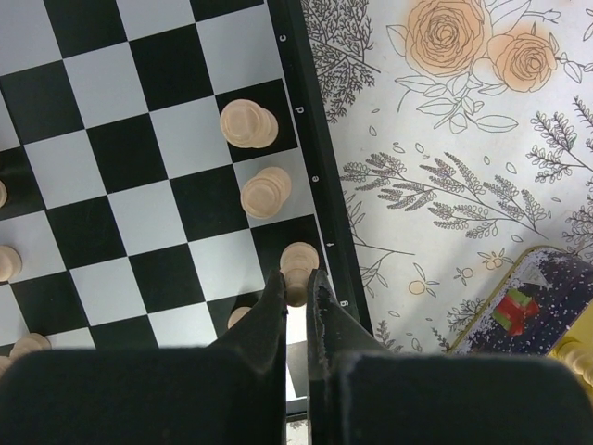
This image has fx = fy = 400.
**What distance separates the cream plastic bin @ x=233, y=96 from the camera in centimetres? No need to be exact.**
No cream plastic bin in view, so I can't say.

**The spot at x=339, y=297 from the spot at x=295, y=280, distance in centimetres? No need to be exact.**
8 centimetres

